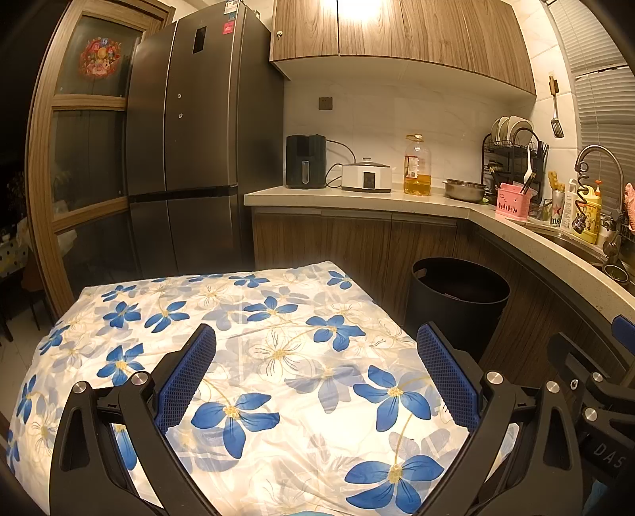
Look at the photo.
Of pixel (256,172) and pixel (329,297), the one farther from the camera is pixel (256,172).
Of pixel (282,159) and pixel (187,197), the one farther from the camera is pixel (282,159).
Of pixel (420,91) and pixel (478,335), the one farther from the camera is pixel (420,91).
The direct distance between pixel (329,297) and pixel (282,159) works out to 120.0 centimeters.
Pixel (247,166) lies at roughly 102.4 centimeters from the camera.
